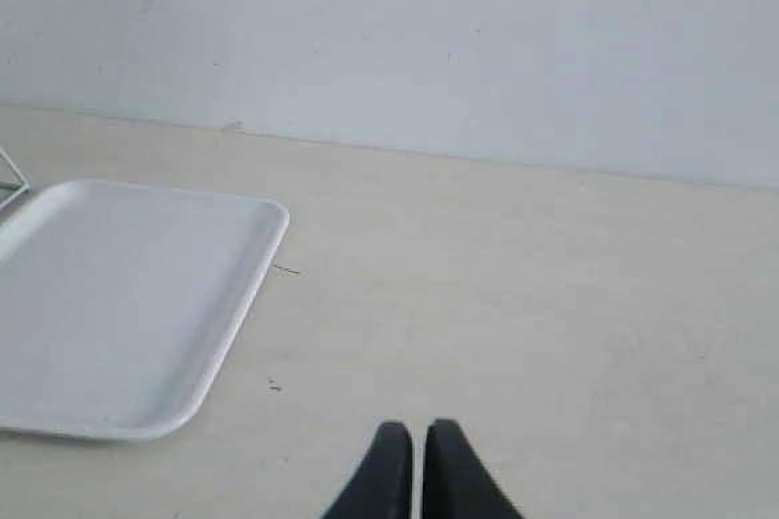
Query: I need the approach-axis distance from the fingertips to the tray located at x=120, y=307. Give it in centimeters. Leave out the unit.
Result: 29.3
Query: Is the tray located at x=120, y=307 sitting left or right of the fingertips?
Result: left
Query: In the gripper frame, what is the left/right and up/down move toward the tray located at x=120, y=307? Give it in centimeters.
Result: left by 19.0 / down by 8.4
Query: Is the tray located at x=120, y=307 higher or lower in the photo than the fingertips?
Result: higher
